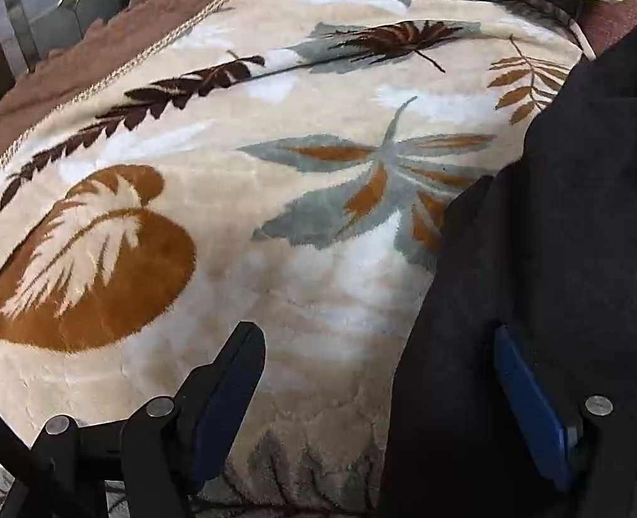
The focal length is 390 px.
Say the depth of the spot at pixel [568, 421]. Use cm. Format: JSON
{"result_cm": 6.2}
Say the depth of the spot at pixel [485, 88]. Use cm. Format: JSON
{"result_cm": 27.3}
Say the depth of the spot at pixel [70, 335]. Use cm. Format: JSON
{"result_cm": 15.9}
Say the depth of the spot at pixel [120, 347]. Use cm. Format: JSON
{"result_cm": 16.0}
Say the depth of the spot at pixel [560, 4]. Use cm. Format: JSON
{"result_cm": 32.3}
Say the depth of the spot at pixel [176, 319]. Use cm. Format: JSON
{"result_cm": 16.9}
